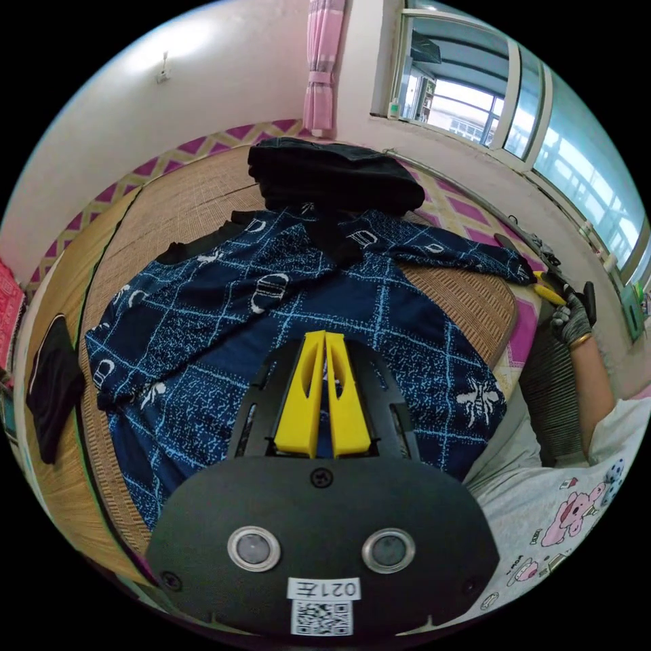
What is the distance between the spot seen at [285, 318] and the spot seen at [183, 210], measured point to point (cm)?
51.5
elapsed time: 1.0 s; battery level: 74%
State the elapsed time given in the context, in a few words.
1.0 s
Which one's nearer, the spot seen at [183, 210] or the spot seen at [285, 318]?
spot seen at [285, 318]
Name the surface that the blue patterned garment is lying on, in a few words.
A woven mat
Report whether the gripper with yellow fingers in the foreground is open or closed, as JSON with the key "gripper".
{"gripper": "closed"}
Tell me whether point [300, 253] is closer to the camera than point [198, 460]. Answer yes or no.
No.
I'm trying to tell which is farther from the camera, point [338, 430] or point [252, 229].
point [252, 229]
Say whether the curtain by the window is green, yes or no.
No, it is pink.
